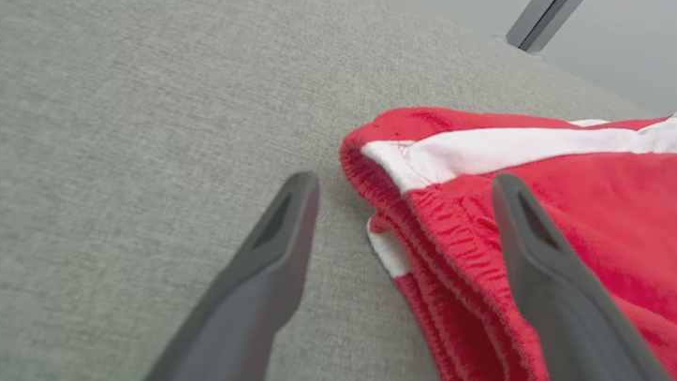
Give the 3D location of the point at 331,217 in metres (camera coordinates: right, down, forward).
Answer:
(-0.002, 0.010, 0.174)

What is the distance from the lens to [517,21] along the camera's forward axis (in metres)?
0.604

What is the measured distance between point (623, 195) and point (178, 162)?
19.5cm

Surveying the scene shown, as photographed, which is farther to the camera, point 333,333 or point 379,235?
point 379,235

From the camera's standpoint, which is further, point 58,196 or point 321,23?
point 321,23

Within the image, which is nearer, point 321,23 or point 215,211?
point 215,211

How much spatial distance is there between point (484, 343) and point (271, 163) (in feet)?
0.330

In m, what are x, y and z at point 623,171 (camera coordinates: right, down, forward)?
(0.141, -0.009, 0.208)

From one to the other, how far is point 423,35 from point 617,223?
0.572 ft

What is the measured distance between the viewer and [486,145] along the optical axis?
16.8 centimetres

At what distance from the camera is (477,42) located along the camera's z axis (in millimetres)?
323

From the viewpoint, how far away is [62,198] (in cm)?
15.2

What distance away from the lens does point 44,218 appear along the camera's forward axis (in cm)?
14.7

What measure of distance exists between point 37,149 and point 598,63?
0.702 metres

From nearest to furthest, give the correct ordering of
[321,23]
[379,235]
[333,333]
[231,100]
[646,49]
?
[333,333] < [379,235] < [231,100] < [321,23] < [646,49]

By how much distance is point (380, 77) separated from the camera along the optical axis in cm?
23.9

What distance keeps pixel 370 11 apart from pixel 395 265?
0.189 m

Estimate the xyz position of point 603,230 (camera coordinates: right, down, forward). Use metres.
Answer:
(0.110, 0.017, 0.177)

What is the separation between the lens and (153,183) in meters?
0.163

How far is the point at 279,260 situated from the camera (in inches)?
3.24

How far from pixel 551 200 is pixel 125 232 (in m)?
0.152

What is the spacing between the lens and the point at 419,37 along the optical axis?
0.290m

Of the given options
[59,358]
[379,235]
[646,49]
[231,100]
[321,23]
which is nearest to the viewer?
[59,358]
